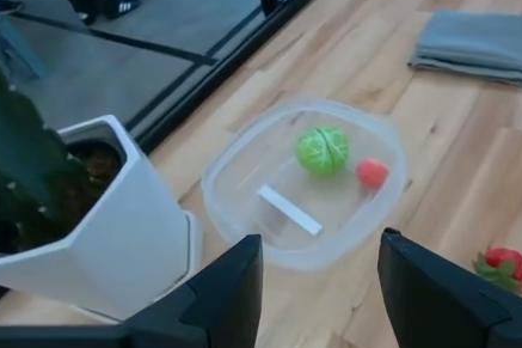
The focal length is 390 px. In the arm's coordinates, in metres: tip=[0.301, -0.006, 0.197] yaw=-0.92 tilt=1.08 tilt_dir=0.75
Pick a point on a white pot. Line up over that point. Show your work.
White pot: at (126, 257)
Spot straight below the gripper: below the image
Offset right in the image ≈ -0.151 m
Offset up in the image ≈ 0.087 m
Image right, in the arm's axes = (cos(yaw), sin(yaw)) = (cos(-0.92), sin(-0.92)) = (0.606, -0.796)
Image up, in the arm's axes = (-sin(yaw), cos(yaw)) = (0.796, 0.606)
Move = offset right × image right + offset up × image up = -0.151 × (0.606, -0.796) + 0.087 × (0.796, 0.606) = (-0.022, 0.173) m
Target = tip + move = (0.301, -0.006) + (-0.022, 0.173) = (0.279, 0.167) m
Distance to move = √((-0.022)² + 0.173²) = 0.174 m
Already lined up (within 0.02 m)? 0.174 ≥ 0.02, so no
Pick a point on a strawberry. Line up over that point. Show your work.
Strawberry: at (499, 263)
Spot straight below the gripper: below the image
Offset right in the image ≈ 0.115 m
Offset up in the image ≈ 0.083 m
Image right, in the arm's axes = (cos(yaw), sin(yaw)) = (cos(-0.92), sin(-0.92)) = (0.606, -0.796)
Image up, in the arm's axes = (-sin(yaw), cos(yaw)) = (0.796, 0.606)
Move = offset right × image right + offset up × image up = 0.115 × (0.606, -0.796) + 0.083 × (0.796, 0.606) = (0.136, -0.041) m
Target = tip + move = (0.301, -0.006) + (0.136, -0.041) = (0.437, -0.047) m
Distance to move = √(0.136² + (-0.041)²) = 0.142 m
Already lined up (within 0.02 m)? 0.142 ≥ 0.02, so no
